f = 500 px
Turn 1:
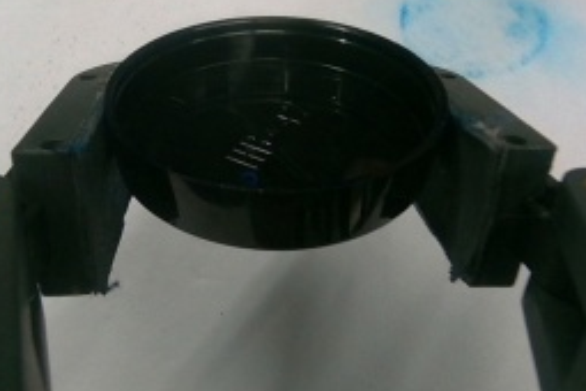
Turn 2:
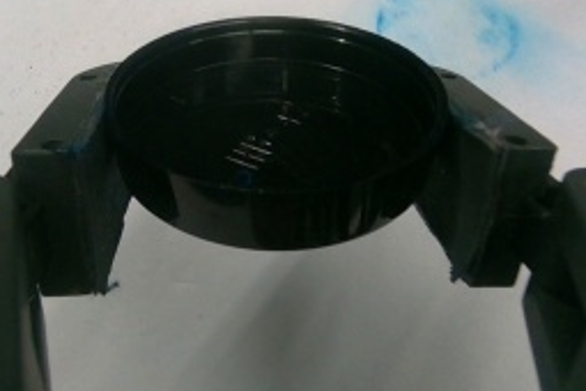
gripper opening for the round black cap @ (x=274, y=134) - 56mm.
